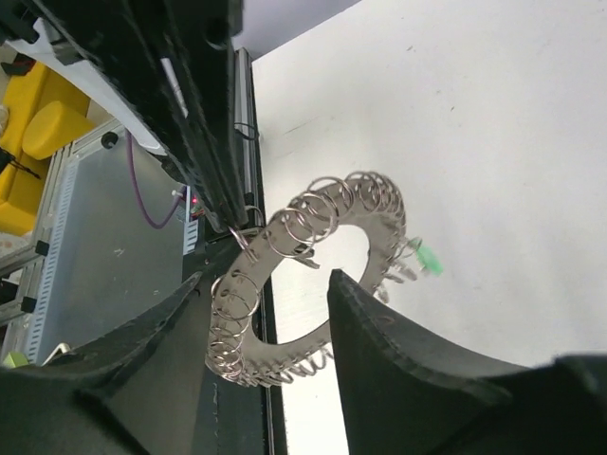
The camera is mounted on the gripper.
(1) From the camera, how far is point (61, 265)? Answer in centimetres. Roughly is fine. Leave out the unit.
Solution: 77
(2) Tell me the distance from the viewpoint to point (80, 193). Answer in centimetres. Roughly is fine. Leave out the unit.
Solution: 85
(3) camera to point (331, 136) distance pls
Answer in centimetres. Roughly is fine. Leave out the unit.
Solution: 59
(4) How far back from the lens is point (74, 245)? Answer in centimetres. Roughly is fine. Leave out the unit.
Solution: 78
(5) Guess how far point (481, 194) is from the lens. Answer in centimetres. Roughly is fine. Leave out the unit.
Solution: 45
(6) Point (486, 305) vs point (3, 192): is the first one farther from the camera? True or false?
Solution: False.
